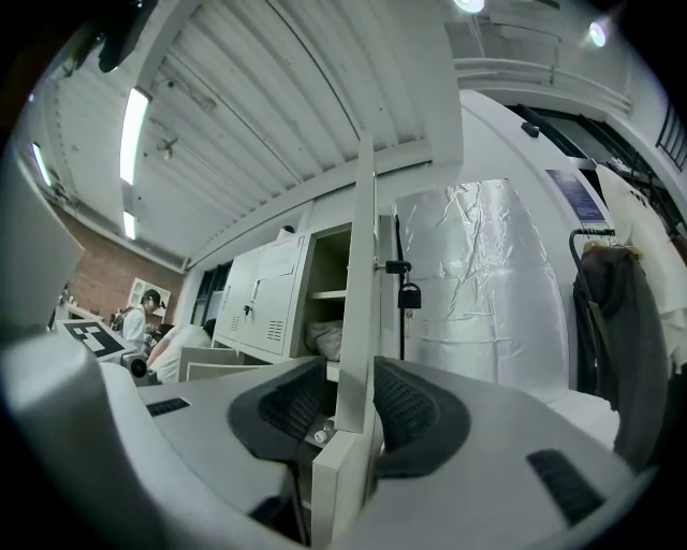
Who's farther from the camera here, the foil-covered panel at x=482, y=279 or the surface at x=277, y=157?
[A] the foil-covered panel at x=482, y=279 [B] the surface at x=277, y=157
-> B
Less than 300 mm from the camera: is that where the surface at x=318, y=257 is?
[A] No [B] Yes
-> A
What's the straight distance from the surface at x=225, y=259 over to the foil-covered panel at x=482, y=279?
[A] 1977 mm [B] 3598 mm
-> B
